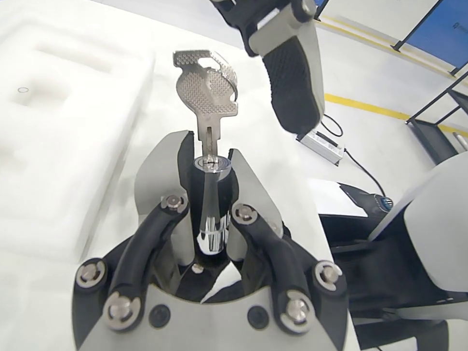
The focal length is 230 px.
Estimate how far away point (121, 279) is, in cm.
6.5
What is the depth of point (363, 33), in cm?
291.3
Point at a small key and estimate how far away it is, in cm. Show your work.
Pixel: (206, 88)
Edge pixels: (188, 107), (236, 102)
Apparent size = √((236 − 188)² + (107 − 102)²) = 48 px
Actual size ≈ 2.4 cm
Distance from the camera = focal length × actual size ÷ apparent size = 230 × 2.4 ÷ 48 = 11.5 cm
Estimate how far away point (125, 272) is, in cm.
6.7
